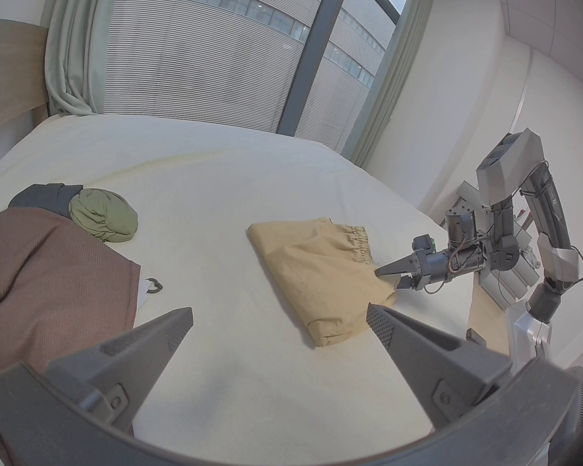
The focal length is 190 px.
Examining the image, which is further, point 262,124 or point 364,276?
point 262,124

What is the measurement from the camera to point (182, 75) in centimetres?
77.1

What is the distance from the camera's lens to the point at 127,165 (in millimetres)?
345

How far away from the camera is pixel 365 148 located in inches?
69.98

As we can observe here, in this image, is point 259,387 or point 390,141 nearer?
point 259,387

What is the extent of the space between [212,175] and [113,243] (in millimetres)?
306

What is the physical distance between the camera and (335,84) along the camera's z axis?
1314 millimetres

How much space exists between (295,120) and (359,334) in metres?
1.461

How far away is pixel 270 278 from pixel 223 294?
8.0 centimetres

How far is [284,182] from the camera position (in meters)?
0.584

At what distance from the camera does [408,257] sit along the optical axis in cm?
31.1

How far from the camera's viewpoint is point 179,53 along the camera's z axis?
672 millimetres

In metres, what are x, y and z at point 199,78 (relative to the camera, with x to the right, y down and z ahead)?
(-0.555, -0.946, 0.845)

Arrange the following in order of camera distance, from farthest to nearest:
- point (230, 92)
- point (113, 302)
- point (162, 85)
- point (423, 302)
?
point (230, 92) > point (162, 85) > point (423, 302) > point (113, 302)

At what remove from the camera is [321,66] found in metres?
1.137

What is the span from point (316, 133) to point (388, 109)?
84.9 cm

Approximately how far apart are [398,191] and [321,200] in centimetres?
166.7

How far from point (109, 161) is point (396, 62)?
2.225 metres

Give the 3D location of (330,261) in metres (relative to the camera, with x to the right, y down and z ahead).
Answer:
(0.062, 0.046, 0.302)

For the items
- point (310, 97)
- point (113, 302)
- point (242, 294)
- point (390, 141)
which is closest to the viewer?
point (113, 302)

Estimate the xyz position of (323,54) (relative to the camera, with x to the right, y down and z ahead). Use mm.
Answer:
(264, -1294, 1009)

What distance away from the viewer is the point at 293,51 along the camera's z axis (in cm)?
101.1

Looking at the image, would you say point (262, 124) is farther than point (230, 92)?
Yes
